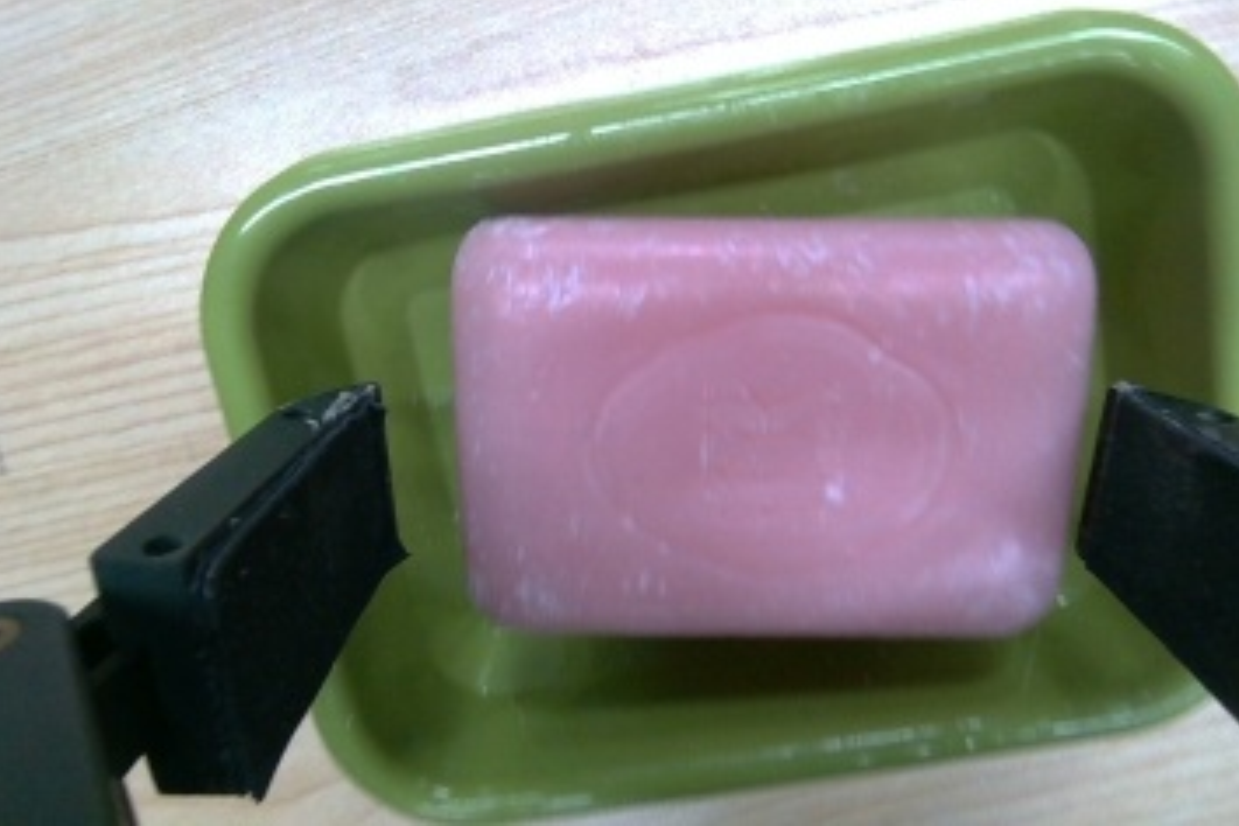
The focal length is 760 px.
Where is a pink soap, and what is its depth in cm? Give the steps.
Position in the image: (775, 421)
Edge pixels: (456, 426), (1083, 426)
Span in the image = 1083 - 456 = 627 px
Actual span ≈ 6.9 cm
Distance from the camera = focal length * actual span / span in the image = 760 * 6.9 / 627 = 8.4 cm
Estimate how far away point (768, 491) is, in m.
0.088
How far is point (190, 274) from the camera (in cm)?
13.0
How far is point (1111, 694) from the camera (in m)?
0.101
